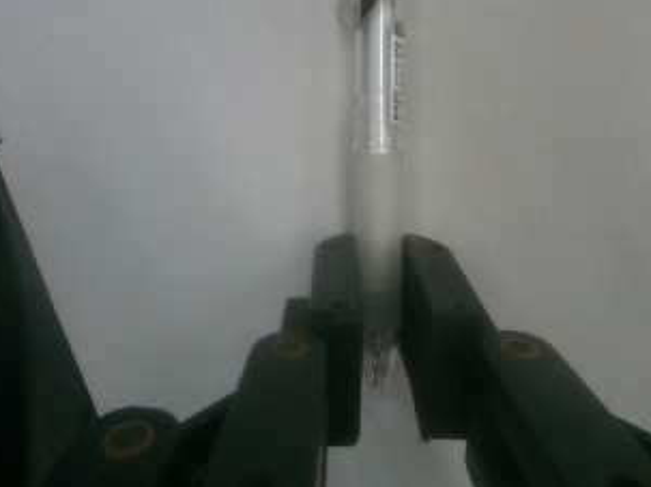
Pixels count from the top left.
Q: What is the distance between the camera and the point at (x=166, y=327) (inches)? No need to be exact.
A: 4 in.
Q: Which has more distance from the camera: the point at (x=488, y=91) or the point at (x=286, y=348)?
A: The point at (x=488, y=91).
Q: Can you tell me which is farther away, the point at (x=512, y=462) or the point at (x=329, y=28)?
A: The point at (x=329, y=28).
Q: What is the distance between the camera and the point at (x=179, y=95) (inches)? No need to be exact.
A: 4 in.
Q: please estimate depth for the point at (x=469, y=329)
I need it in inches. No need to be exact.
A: 3 in.
